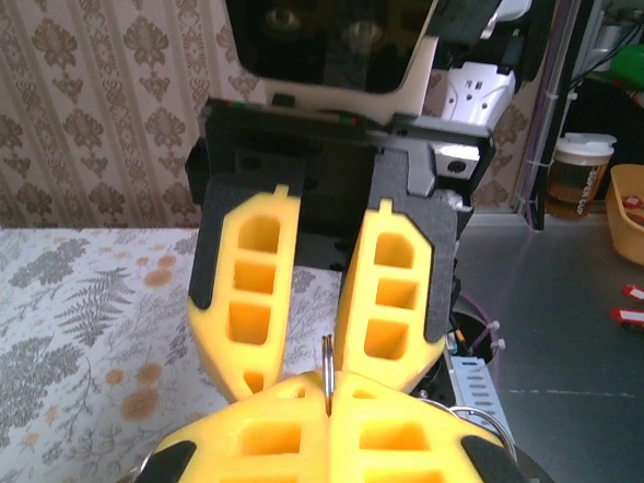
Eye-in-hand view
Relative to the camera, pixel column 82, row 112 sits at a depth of 69.5 cm.
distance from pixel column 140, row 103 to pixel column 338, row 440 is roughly 73.3 cm
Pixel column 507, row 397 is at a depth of 46.3 cm.
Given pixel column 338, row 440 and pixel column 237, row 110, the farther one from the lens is pixel column 237, row 110.
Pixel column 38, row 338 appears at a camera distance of 53.9 cm.
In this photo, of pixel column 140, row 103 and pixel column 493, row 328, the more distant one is pixel column 140, row 103.
